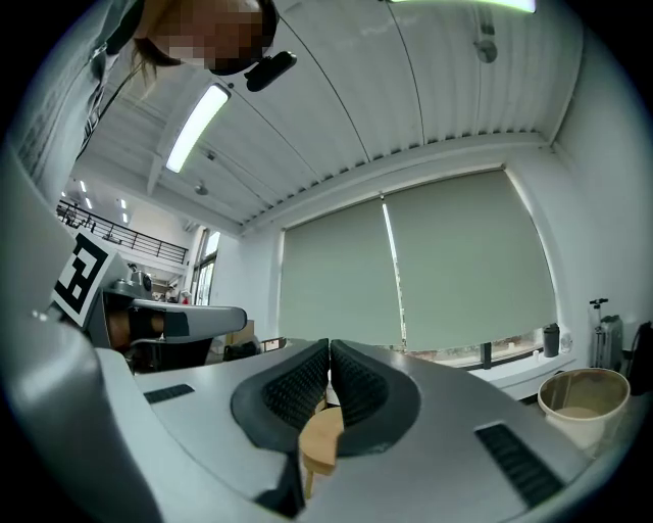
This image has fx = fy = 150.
Quick sanity check: the surface at (x=203, y=294) more than 10 meters out from the camera?
=> No.
How far is it from the surface at (x=203, y=294) over to the surface at (x=314, y=327) (metres)? Reply in plain English.
=> Around 4.85 meters, point to point.
Tell me the distance from the viewpoint to the surface at (x=405, y=208). Answer in metres. Reply in plain English.
=> Its depth is about 1.74 meters.
Estimate the distance between the camera and the surface at (x=314, y=327). Answer in metres. Reply in plain English.
=> The depth is 1.96 meters.
The surface at (x=282, y=337) to the surface at (x=341, y=249), how far (metres)? Reply in plain English.
=> About 1.57 meters.
Figure out whether the surface at (x=193, y=289) or the surface at (x=282, y=337) is nearer the camera. Reply in plain English.
=> Closer: the surface at (x=282, y=337)
